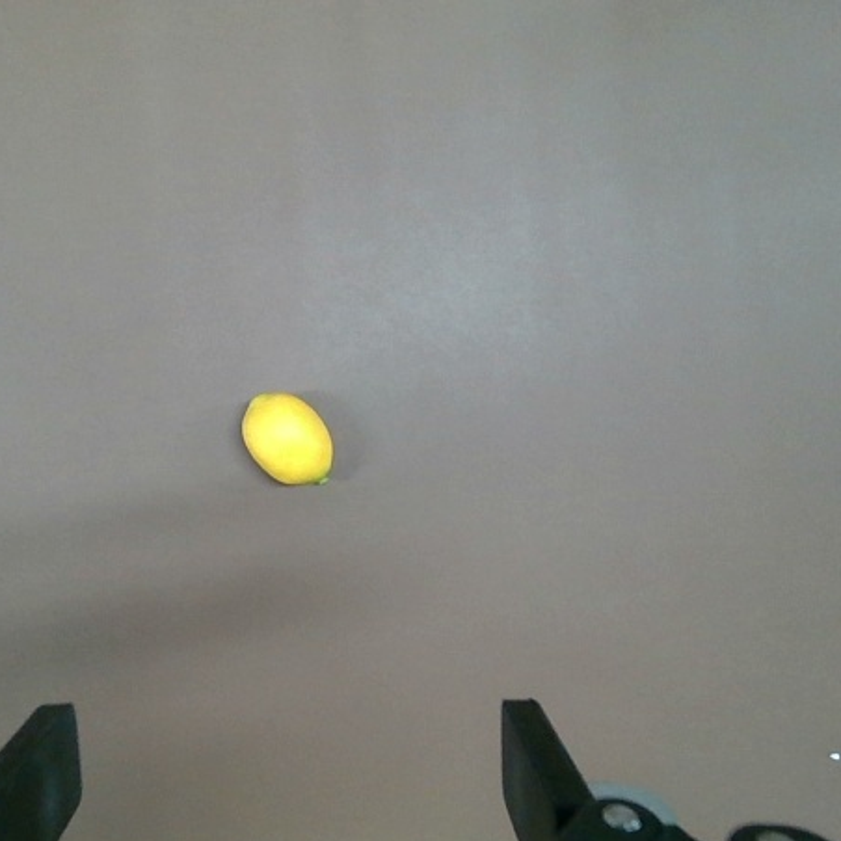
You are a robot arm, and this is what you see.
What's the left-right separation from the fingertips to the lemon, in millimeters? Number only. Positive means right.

-26

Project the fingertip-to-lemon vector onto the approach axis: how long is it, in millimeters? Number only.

411

